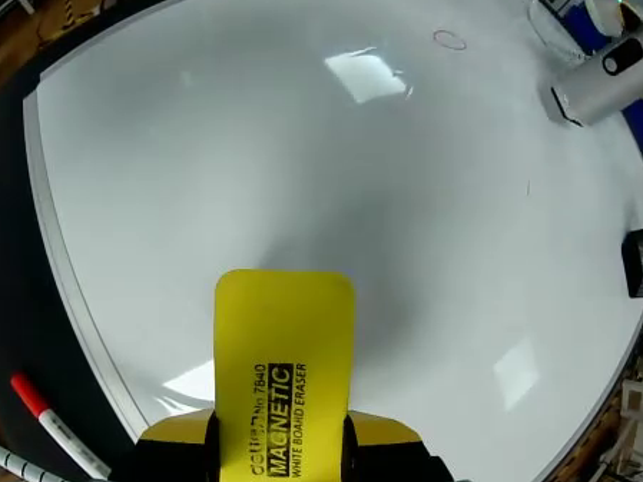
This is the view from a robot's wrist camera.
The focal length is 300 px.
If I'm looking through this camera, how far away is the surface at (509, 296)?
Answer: 18.8 centimeters
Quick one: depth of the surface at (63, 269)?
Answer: 14.1 centimeters
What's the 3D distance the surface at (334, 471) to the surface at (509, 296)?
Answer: 17.6 centimeters
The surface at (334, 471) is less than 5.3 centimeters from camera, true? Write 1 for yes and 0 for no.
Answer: 0
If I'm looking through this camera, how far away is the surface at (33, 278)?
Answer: 13.7 centimeters
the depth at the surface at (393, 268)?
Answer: 17.6 centimeters
